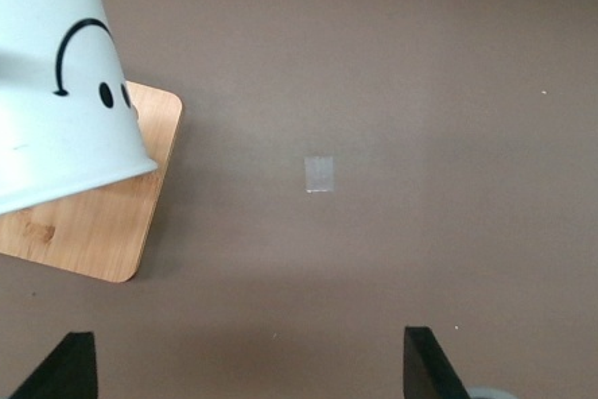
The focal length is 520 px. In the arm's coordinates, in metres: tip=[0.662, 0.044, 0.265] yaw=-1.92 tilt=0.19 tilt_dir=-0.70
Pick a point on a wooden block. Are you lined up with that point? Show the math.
Wooden block: pixel (90, 232)
Spot straight below the gripper: (253, 247)
Gap right in the image ≈ -0.131 m
Gap up in the image ≈ 0.015 m
Image right, in the arm's axes = (cos(yaw), sin(yaw)) = (cos(-1.92), sin(-1.92)) = (-0.342, -0.940)
Image up, in the arm's axes = (-sin(yaw), cos(yaw)) = (0.940, -0.342)
Move = gap right * image right + gap up * image up = -0.131 * (-0.342, -0.940) + 0.015 * (0.940, -0.342) = (0.059, 0.118) m
Target = tip + move = (0.662, 0.044) + (0.059, 0.118) = (0.721, 0.162) m
Length of the move = sqrt(0.059^2 + 0.118^2) = 0.132 m
Lined up (within 0.02 m)? 0.132 >= 0.02, so no
